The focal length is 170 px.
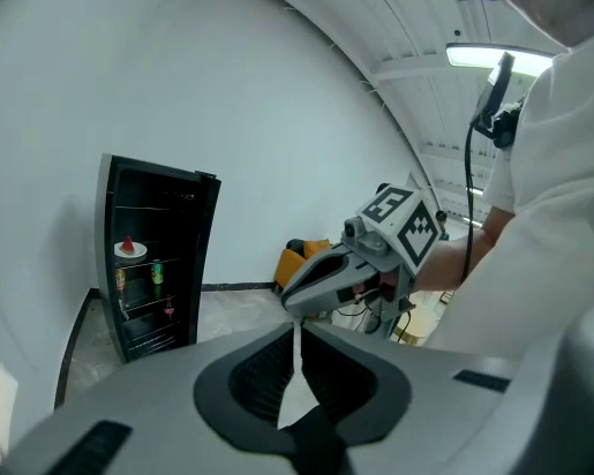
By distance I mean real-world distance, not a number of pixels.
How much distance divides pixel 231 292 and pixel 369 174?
205.9 centimetres

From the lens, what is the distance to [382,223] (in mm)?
161

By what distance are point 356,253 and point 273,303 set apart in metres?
1.639

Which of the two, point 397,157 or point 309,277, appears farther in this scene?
point 397,157

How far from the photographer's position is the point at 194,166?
1068 mm

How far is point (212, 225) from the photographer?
4.263 feet

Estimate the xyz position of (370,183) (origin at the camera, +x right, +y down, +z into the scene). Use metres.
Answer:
(0.938, -0.686, 2.066)

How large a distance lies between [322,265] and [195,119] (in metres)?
1.318

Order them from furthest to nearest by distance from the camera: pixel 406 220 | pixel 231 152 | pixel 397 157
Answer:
pixel 397 157
pixel 231 152
pixel 406 220

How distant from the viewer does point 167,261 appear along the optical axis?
2.379 ft

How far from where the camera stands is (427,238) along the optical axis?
0.162 meters

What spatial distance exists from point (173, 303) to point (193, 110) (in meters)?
1.205

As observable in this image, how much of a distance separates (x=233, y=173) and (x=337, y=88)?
49.88 inches

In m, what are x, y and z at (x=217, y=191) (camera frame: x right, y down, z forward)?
(-0.316, -0.181, 0.646)

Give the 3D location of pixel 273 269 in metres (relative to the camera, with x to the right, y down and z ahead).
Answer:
(-0.242, 0.334, 1.800)

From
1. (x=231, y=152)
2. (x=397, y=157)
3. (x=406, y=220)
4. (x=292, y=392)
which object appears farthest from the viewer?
(x=397, y=157)

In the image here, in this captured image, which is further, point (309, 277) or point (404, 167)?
point (404, 167)

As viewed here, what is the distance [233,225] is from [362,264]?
135.7 centimetres

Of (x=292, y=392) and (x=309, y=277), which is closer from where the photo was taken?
(x=309, y=277)

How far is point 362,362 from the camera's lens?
61 millimetres

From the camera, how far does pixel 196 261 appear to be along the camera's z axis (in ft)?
2.286

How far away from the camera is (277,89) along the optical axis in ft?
3.667

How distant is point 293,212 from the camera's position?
164.9 cm
